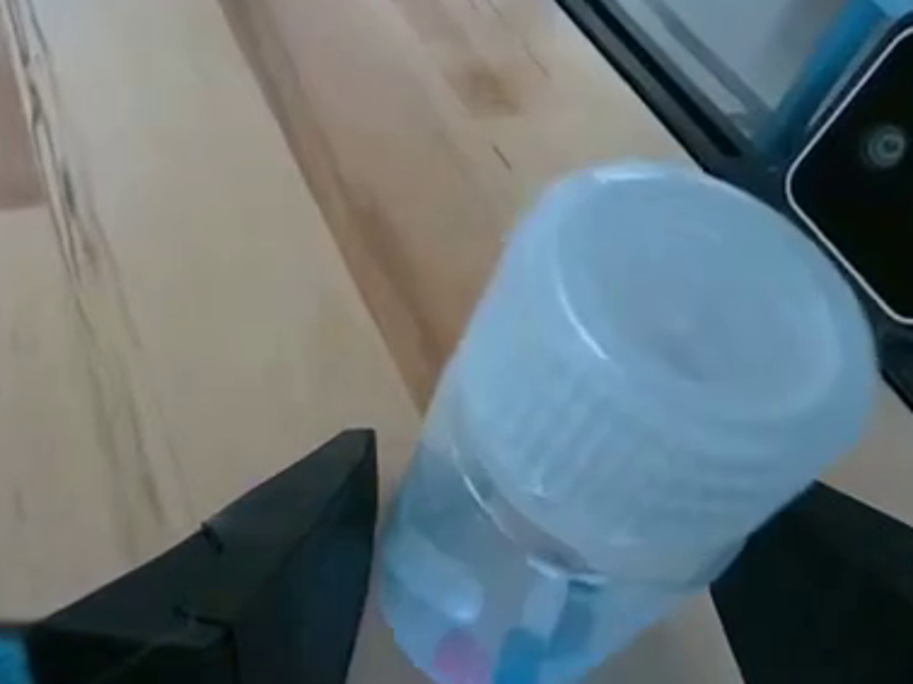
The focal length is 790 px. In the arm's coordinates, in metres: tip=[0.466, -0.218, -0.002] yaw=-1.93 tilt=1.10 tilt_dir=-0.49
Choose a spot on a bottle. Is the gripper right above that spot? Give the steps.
Bottle: at (660, 378)
Going straight down, the gripper lands at: (548, 471)
Offset right in the picture ≈ -0.006 m (measured parallel to the ground, though from here the point appears right of the landing spot)
Offset up in the picture ≈ -0.020 m (measured parallel to the ground, though from here the point appears above the landing spot)
Picture right, in the arm's axes = (cos(yaw), sin(yaw)) = (cos(-1.93), sin(-1.93)) = (-0.352, -0.936)
Picture up, in the arm's axes = (-sin(yaw), cos(yaw)) = (0.936, -0.352)
Move = offset right × picture right + offset up × picture up = -0.006 × (-0.352, -0.936) + (-0.020) × (0.936, -0.352) = (-0.017, 0.013) m
New position = tip + move = (0.466, -0.218) + (-0.017, 0.013) = (0.449, -0.205) m
Length of the move = √((-0.017)² + 0.013²) = 0.021 m
Lined up (within 0.02 m)? 0.021 ≥ 0.02, so no
